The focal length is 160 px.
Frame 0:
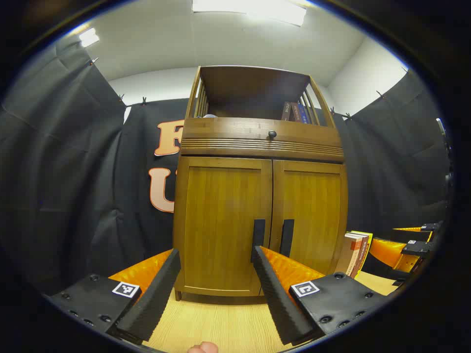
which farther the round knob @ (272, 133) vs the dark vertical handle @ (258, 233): round knob
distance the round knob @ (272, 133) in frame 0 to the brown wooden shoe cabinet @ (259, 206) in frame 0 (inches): 10.1
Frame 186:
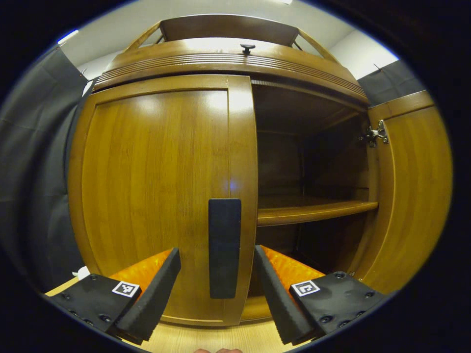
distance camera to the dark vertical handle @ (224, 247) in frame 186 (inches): 6.0
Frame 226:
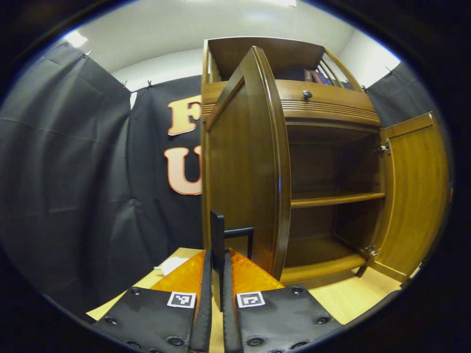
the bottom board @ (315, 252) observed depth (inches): 20.2
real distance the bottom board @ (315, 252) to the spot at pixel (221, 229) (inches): 23.9
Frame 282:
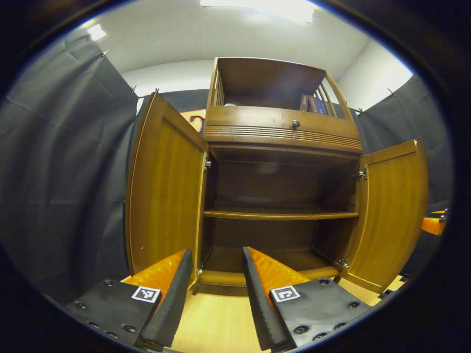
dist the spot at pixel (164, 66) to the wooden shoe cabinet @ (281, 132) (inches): 96.8
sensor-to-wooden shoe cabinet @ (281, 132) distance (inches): 18.1
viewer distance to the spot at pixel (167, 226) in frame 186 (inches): 6.8
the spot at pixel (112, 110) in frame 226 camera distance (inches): 27.1
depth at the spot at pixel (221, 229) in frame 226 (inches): 4.8
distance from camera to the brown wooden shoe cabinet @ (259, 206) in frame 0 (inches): 17.5
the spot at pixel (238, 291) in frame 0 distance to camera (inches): 15.0
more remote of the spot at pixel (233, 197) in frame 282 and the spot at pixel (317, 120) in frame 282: spot at pixel (233, 197) in frame 282
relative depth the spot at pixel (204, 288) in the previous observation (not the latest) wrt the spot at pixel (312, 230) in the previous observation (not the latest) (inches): -24.5
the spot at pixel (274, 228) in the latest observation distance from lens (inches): 30.6
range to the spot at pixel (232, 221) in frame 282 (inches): 30.9
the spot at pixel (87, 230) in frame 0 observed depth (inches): 20.8
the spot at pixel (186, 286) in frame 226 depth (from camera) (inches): 2.8
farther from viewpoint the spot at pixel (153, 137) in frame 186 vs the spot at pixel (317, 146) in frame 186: spot at pixel (317, 146) in frame 186
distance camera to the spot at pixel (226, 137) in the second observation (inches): 7.4
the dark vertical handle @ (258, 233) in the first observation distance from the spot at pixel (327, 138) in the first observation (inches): 17.6
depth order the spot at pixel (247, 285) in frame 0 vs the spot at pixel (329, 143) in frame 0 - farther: spot at pixel (329, 143) in frame 0
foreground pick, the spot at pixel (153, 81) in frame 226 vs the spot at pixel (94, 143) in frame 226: spot at pixel (94, 143) in frame 226
